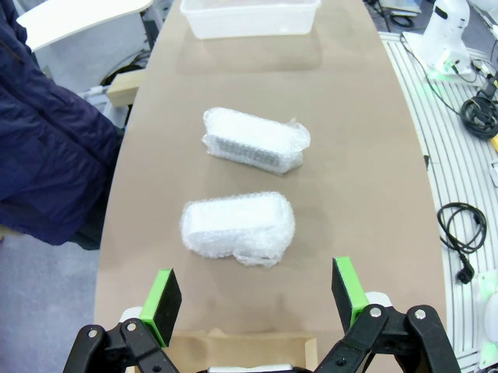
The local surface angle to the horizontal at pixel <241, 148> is 89 deg.
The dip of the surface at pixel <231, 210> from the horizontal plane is 11 deg.
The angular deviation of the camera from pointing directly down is 24 deg.
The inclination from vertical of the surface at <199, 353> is 89 deg.
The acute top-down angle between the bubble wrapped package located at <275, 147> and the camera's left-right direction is 17 deg.
